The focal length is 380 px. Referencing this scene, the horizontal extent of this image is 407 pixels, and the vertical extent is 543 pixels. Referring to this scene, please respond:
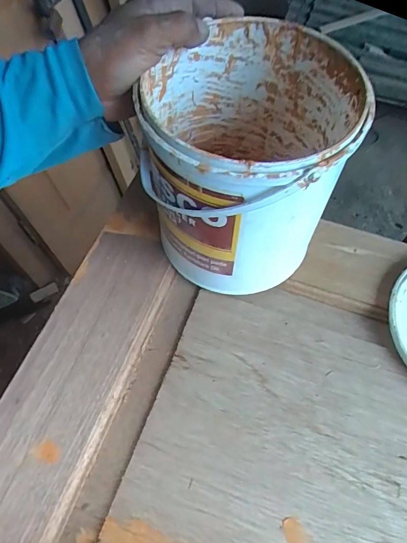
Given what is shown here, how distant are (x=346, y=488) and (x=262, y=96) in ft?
1.280

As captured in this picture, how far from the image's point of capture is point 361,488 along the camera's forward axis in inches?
13.24

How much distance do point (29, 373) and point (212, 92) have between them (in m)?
0.344

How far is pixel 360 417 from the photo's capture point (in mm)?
364

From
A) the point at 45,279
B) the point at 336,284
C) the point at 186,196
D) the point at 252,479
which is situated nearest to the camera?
the point at 186,196

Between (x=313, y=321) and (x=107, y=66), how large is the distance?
31.1cm

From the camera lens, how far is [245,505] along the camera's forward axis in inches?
12.96

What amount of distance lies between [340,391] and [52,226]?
111.1cm

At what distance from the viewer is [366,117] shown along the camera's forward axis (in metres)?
0.280

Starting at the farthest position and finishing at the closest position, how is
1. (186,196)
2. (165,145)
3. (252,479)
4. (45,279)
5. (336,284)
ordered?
(45,279) → (336,284) → (252,479) → (186,196) → (165,145)

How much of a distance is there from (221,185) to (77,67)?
0.133 m

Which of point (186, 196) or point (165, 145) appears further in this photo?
point (186, 196)

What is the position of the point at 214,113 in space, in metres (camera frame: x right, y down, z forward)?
(0.012, -0.174, 0.421)

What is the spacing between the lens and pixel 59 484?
0.332m

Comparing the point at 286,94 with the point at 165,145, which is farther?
the point at 286,94

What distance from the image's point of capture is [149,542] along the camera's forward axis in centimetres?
31.7

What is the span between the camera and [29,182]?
3.587ft

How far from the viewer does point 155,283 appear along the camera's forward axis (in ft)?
1.404

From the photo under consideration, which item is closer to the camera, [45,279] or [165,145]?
[165,145]

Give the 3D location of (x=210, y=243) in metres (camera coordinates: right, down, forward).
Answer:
(0.006, -0.025, 0.343)

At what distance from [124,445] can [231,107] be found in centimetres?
36.5

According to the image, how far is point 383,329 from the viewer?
411 mm

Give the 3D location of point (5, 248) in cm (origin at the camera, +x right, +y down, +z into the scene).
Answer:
(-64.2, -7.4, 123.1)
